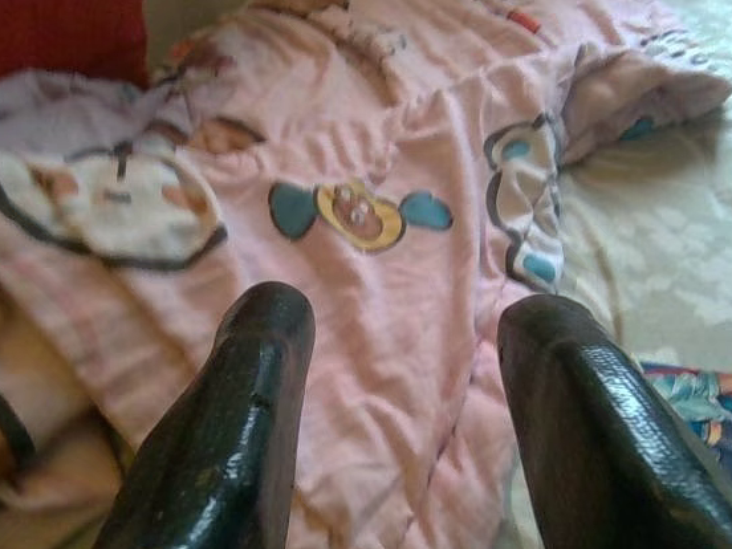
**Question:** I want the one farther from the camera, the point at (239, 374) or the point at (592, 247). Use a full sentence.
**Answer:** Of the two, the point at (239, 374) and the point at (592, 247), the farther is the point at (592, 247).

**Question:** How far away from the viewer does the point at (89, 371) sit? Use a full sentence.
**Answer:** Along the camera's viewing axis, the point at (89, 371) is 0.302m out.

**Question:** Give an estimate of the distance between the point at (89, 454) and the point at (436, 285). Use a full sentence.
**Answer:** The vector from the point at (89, 454) to the point at (436, 285) has a length of 0.255m.

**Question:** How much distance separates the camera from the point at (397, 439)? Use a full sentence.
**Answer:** The z-distance from the camera to the point at (397, 439) is 0.328m.

